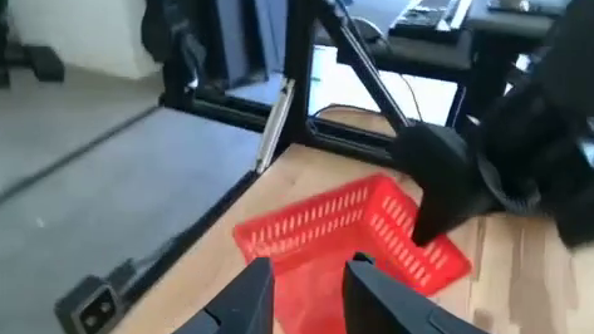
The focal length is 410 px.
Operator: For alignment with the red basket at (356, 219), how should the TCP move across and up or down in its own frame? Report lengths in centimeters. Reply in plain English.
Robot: The in-plane displacement from the gripper axis to the red basket at (356, 219) amounts to 6.7cm to the right and 9.0cm down.
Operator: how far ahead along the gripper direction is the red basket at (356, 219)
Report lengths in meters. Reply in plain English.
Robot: Along the tool axis, the red basket at (356, 219) sits beyond the tool tip by 0.253m.
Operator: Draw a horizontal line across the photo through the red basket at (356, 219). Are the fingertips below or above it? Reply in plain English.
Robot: The fingertips appear below the red basket at (356, 219) in the photo.
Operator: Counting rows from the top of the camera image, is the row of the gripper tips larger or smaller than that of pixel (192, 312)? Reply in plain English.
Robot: The row number is smaller for the gripper tips.
